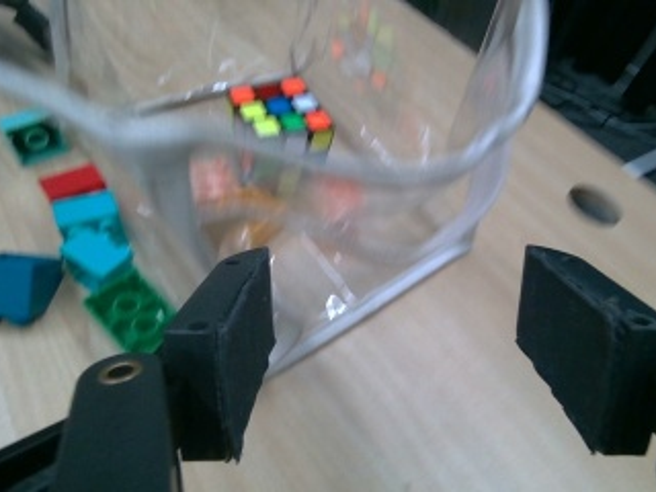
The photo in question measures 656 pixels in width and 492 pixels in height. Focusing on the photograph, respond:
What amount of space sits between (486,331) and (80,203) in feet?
0.85

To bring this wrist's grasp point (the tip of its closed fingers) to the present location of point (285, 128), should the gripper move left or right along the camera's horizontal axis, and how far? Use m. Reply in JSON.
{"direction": "left", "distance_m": 0.044}

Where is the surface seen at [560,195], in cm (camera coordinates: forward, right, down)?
(38.4, 20.8, -4.5)

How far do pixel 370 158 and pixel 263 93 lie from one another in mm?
106

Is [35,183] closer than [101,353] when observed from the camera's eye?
No

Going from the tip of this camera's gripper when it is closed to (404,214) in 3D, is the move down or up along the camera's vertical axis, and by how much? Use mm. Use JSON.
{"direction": "up", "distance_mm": 31}

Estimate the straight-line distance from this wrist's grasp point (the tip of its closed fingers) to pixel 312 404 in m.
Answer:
0.16

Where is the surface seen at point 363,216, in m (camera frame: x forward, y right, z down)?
(0.331, 0.027, -0.022)

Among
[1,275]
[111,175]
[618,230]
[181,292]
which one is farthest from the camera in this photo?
[618,230]

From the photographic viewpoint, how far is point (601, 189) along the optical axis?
399 mm

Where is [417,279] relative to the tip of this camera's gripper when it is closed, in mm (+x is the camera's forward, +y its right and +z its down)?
(187, 44, 16)

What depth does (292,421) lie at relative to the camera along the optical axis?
23.6 centimetres

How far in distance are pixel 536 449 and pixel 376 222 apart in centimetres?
17.9

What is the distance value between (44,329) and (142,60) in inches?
10.59

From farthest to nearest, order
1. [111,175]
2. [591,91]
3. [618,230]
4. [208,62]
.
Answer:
[591,91]
[208,62]
[618,230]
[111,175]

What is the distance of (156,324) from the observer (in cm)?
23.6

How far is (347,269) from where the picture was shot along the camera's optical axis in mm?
300

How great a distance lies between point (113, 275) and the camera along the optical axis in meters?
0.25

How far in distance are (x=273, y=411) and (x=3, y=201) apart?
21.8 centimetres

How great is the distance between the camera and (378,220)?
1.088 ft

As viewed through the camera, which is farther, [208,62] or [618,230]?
[208,62]

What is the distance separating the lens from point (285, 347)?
0.25 meters

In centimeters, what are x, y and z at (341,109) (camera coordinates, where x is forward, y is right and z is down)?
(41.1, 1.3, -12.6)

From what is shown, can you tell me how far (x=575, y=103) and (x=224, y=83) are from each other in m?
1.76

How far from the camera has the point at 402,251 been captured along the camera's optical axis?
0.32m

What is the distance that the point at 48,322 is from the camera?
0.825 ft

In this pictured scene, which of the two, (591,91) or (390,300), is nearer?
(390,300)
